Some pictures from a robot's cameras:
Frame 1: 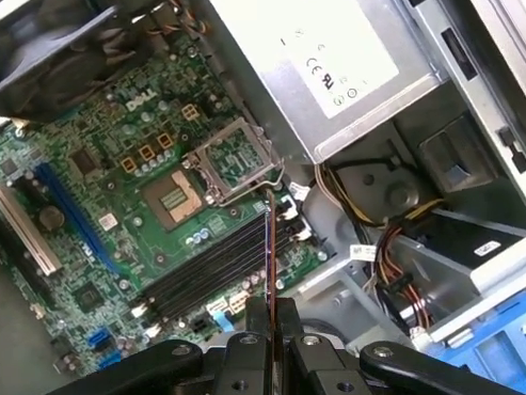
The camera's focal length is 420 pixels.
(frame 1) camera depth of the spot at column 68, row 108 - 28.9cm
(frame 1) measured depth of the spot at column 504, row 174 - 22.4cm
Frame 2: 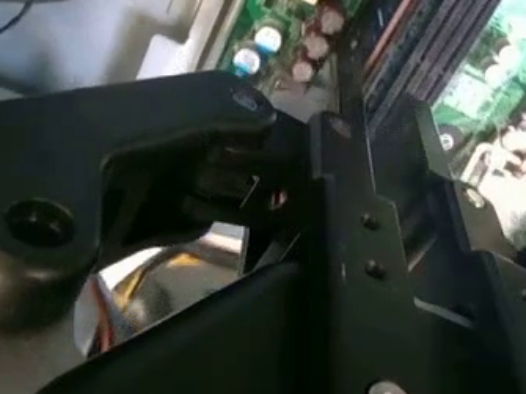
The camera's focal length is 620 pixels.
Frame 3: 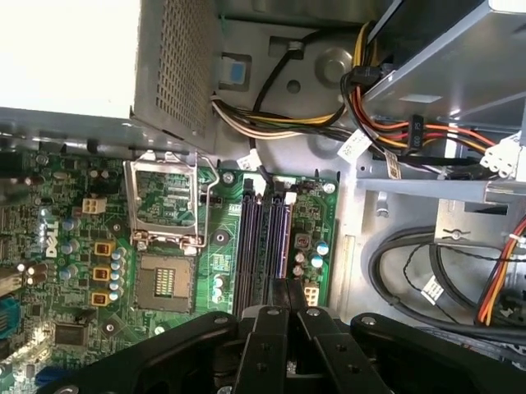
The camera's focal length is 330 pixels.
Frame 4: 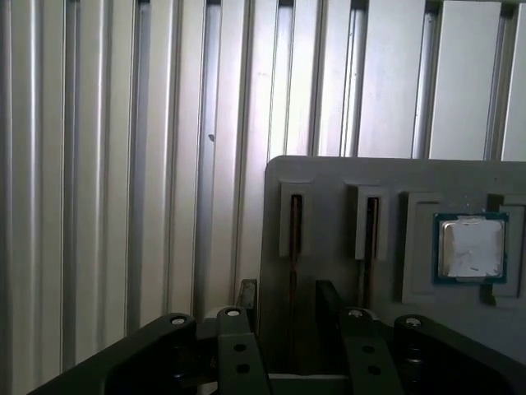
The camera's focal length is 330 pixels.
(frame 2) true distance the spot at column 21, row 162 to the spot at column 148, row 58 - 13.2cm
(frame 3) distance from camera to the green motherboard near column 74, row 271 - 23.0cm
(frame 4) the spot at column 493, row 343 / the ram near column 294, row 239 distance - 12.4cm
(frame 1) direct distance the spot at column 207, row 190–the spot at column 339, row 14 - 18.7cm
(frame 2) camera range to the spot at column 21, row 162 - 7.7cm
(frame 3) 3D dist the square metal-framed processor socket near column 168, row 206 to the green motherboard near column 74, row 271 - 8.2cm
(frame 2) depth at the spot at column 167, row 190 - 10.0cm
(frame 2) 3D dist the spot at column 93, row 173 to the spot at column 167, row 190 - 2.0cm
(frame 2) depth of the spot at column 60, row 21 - 20.7cm
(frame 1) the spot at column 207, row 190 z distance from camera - 35.3cm
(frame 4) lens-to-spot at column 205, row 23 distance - 17.7cm
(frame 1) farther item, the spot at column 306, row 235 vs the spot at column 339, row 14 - the spot at column 306, row 235
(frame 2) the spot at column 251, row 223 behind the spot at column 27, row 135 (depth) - 3.5cm
